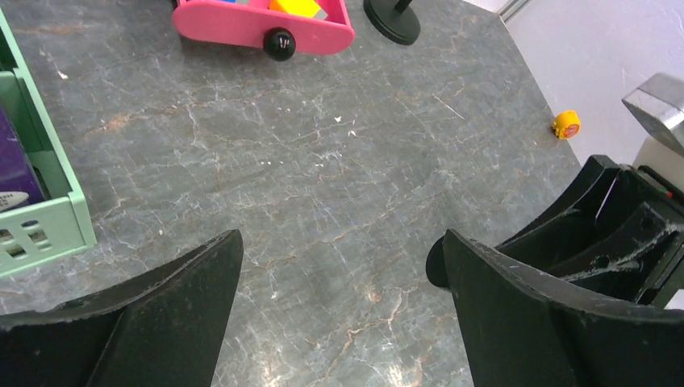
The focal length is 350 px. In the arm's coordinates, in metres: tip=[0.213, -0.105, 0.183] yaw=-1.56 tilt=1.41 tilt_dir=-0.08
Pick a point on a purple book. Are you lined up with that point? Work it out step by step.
Purple book: at (20, 187)
Where the gripper would land if lowered straight down: (241, 309)
Offset right in the picture ≈ -0.135 m
Offset up in the picture ≈ 0.030 m
Picture right, in the arm's axes = (cos(yaw), sin(yaw)) = (cos(-1.56), sin(-1.56)) = (0.011, -1.000)
Picture up, in the arm's axes = (-sin(yaw), cos(yaw)) = (1.000, 0.011)
Move = offset right · picture right + offset up · picture up = -0.135 · (0.011, -1.000) + 0.030 · (1.000, 0.011) = (0.029, 0.135) m
Goal = tip + move = (0.213, -0.105) + (0.029, 0.135) = (0.242, 0.030) m
Length of the move = √(0.029² + 0.135²) = 0.138 m
Lined up (within 0.02 m)? 0.138 ≥ 0.02, so no
